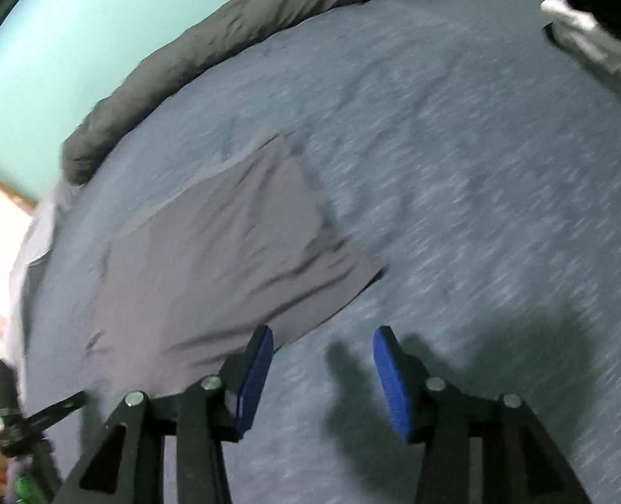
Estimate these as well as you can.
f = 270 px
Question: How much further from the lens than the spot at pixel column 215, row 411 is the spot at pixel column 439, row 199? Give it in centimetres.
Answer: 11.0 centimeters

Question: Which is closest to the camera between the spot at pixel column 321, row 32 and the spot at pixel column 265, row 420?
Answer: the spot at pixel column 265, row 420

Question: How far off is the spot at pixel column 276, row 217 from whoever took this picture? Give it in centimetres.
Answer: 23.3 centimeters

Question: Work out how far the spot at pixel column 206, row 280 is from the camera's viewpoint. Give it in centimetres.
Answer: 23.9 centimeters

